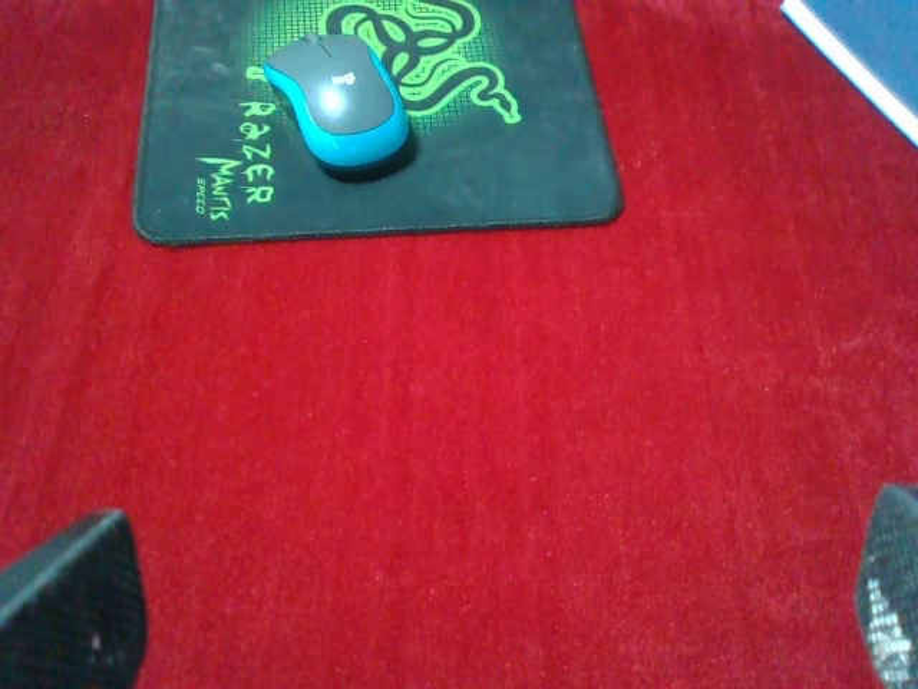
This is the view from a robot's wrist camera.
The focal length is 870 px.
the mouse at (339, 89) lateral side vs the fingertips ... left
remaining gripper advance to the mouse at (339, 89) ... 34.5 centimetres
